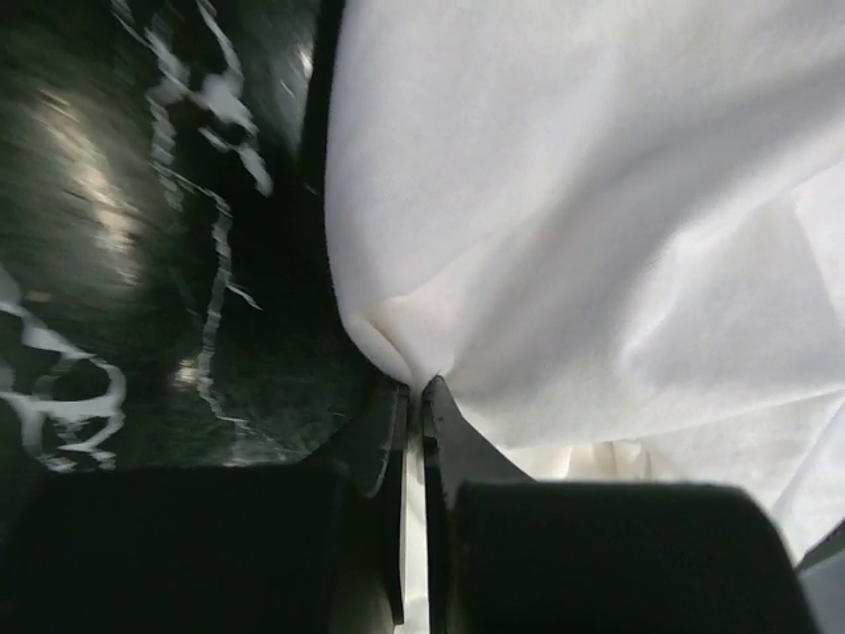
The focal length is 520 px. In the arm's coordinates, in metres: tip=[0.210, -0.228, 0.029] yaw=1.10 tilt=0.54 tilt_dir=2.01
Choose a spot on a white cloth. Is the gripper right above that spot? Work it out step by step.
White cloth: at (585, 194)
Going straight down, the gripper lands at: (405, 369)
Gap right in the image ≈ 0.054 m
Gap up in the image ≈ 0.051 m
Image right, in the arm's axes = (cos(yaw), sin(yaw)) = (cos(1.10), sin(1.10)) = (0.454, 0.891)
Image up, in the arm's axes = (-sin(yaw), cos(yaw)) = (-0.891, 0.454)
Move = gap right × image right + gap up × image up = 0.054 × (0.454, 0.891) + 0.051 × (-0.891, 0.454) = (-0.021, 0.071) m
Goal = tip + move = (0.210, -0.228) + (-0.021, 0.071) = (0.189, -0.157) m
Distance to move = √((-0.021)² + 0.071²) = 0.074 m
Lined up (within 0.02 m)? 0.074 ≥ 0.02, so no
